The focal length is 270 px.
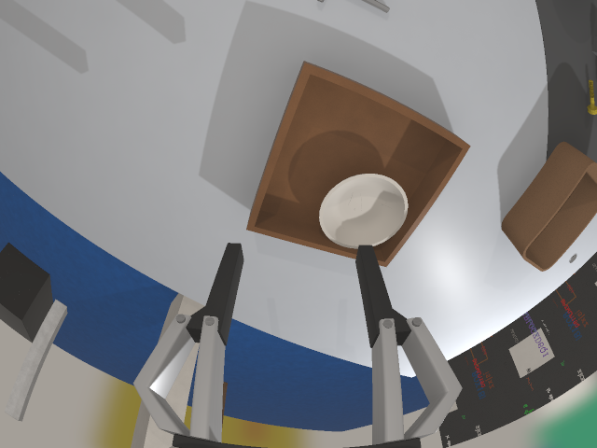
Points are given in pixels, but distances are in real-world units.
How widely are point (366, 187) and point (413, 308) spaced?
227 mm

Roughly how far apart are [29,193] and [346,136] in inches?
15.37

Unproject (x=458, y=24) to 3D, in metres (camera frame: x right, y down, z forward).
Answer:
(0.123, -0.153, 0.140)

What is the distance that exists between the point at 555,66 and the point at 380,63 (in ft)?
0.633

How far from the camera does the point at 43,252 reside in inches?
48.67

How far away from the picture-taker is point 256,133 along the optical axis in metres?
0.202

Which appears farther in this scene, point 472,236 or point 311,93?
point 472,236

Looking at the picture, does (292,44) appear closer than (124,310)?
Yes

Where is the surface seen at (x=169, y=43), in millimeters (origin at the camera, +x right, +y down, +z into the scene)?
(-96, -134, 153)

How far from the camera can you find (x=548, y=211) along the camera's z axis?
193 millimetres

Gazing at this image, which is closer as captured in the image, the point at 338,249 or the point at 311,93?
the point at 311,93

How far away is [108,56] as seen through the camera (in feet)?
0.494

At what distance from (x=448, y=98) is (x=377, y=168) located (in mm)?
87

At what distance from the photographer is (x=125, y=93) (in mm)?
173

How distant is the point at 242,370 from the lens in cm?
207.3

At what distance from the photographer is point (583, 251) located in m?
0.300

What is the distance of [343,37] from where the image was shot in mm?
156
